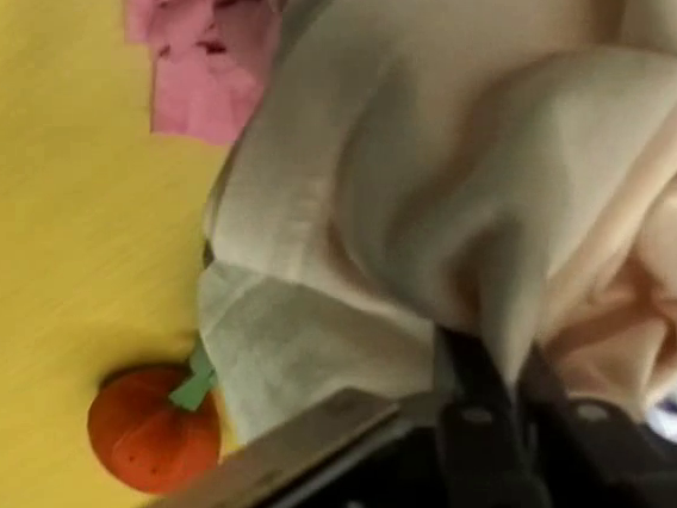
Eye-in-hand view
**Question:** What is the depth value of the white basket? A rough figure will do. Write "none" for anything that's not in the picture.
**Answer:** none

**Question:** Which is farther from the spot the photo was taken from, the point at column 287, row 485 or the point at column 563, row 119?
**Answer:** The point at column 563, row 119.

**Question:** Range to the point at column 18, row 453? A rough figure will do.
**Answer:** 60cm.

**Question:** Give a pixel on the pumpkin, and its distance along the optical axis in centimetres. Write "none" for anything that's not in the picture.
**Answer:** column 155, row 429, 51cm

